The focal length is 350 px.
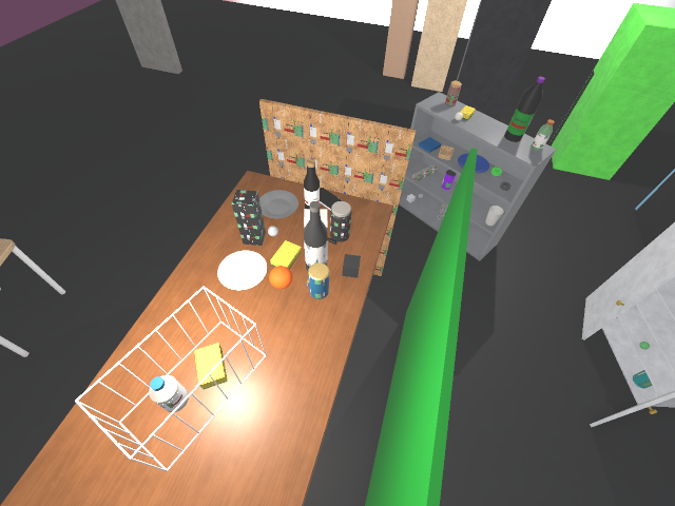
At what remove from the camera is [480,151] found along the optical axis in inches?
83.80

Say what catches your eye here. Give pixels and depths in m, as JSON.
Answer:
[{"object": "bottle", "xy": [315, 237], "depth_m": 1.068}, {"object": "can", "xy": [319, 280], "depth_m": 1.068}, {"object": "sponge", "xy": [286, 255], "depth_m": 1.231}, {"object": "jar", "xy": [340, 221], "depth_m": 1.218}]

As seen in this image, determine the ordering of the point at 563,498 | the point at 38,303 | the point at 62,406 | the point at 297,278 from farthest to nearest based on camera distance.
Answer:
the point at 38,303, the point at 62,406, the point at 563,498, the point at 297,278

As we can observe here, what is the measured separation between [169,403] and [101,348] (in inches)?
51.61

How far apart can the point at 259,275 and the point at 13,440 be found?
4.912 ft

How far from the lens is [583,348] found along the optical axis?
1.966 m

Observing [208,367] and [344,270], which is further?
[344,270]

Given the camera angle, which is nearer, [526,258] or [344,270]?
[344,270]

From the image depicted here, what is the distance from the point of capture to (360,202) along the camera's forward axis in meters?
1.445

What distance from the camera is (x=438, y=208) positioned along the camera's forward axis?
2.589 m

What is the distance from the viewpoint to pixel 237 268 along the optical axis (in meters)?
1.221

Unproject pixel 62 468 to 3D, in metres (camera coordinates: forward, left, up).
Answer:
(0.849, 0.666, -0.523)

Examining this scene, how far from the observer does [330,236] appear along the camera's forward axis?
4.328 feet

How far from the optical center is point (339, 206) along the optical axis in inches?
47.98

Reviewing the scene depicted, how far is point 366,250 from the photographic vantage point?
4.244 feet

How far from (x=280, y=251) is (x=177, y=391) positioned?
1.778 feet

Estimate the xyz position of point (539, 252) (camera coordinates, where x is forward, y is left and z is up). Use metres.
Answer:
(2.383, -1.373, 0.004)

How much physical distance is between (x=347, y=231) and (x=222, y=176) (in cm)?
182.5
